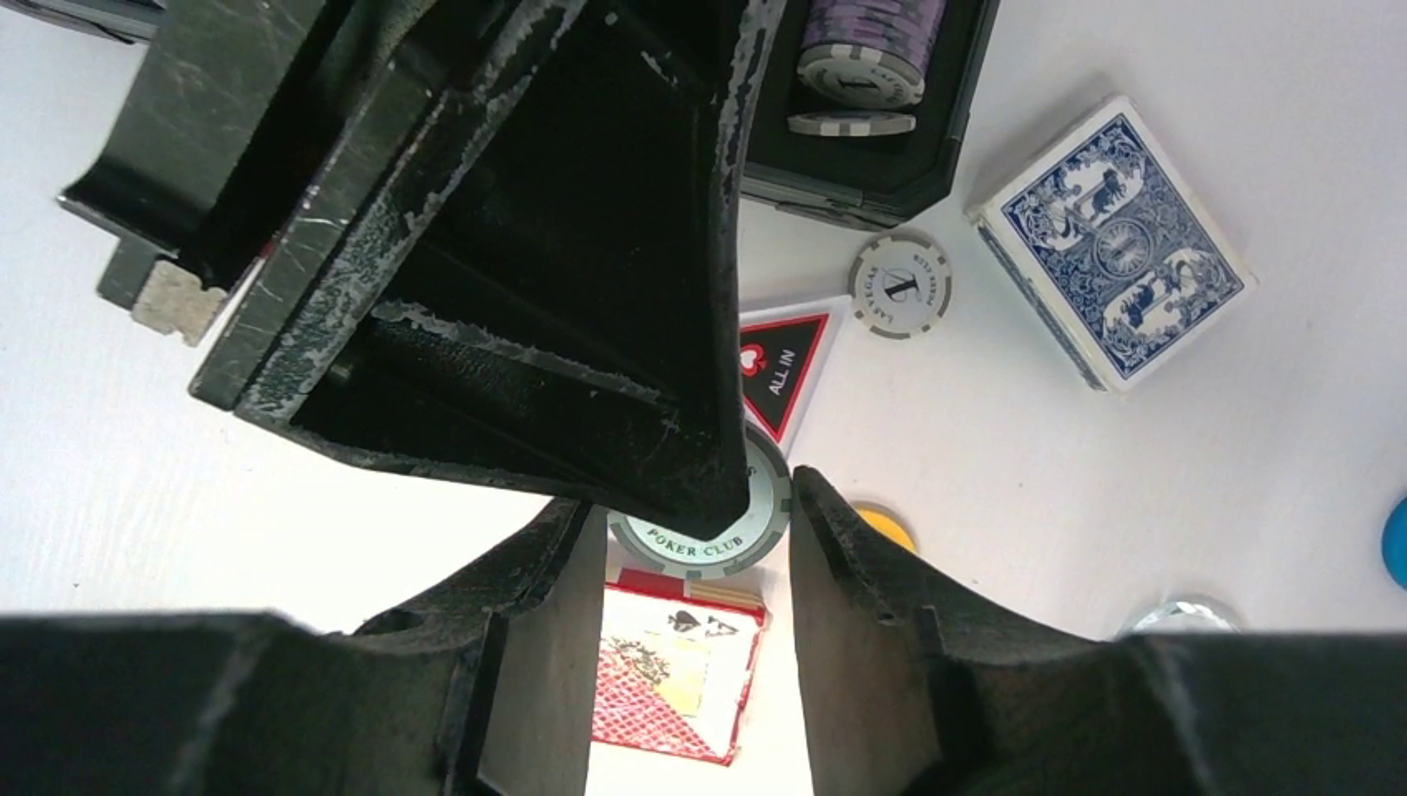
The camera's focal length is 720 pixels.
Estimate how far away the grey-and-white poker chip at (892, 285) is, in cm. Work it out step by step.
Real span ≈ 3.9 cm
Edge pixels: (850, 285), (951, 285)
Apparent span = 951 - 850 = 101 px
Distance = focal length × real span / apparent span = 720 × 3.9 / 101 = 27.8 cm
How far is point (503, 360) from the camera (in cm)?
9.8
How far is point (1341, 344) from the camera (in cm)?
28.3
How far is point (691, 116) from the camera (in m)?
0.081
